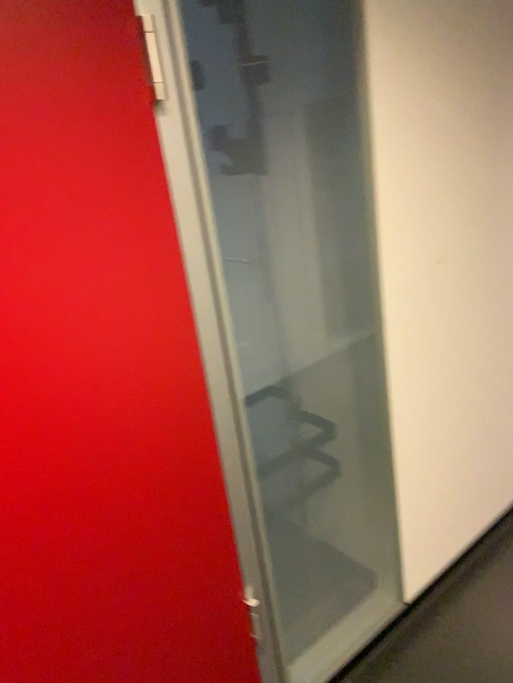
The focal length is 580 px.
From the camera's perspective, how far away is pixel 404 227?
144 cm

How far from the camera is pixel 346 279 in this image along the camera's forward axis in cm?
145

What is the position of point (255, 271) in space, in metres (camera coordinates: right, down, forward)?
(0.00, -0.23, 1.88)

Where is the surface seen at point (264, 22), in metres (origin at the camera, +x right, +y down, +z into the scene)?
(0.02, -0.79, 1.42)

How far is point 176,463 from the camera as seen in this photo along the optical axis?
1076mm

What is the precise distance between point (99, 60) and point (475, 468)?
5.49 ft

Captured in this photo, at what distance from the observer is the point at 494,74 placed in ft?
5.20

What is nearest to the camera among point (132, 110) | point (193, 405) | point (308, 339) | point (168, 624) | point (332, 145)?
point (132, 110)

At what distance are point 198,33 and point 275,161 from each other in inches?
20.0

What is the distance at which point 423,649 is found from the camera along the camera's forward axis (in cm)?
165

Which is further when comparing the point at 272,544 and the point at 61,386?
the point at 272,544

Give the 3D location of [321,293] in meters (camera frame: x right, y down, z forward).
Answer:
(0.18, -0.13, 1.60)

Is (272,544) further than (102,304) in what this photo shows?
Yes

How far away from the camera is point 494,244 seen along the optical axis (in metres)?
1.75

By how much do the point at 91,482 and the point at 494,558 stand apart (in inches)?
59.7

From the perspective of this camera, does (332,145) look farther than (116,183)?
Yes

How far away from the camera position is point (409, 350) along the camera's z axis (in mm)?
1554

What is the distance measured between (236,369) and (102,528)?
93 centimetres

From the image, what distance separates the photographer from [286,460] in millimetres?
1315

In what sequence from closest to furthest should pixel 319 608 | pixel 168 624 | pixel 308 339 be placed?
pixel 168 624 < pixel 319 608 < pixel 308 339

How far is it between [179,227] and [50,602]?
0.66m

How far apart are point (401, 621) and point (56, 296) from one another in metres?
1.45

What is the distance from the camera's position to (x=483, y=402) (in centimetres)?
189
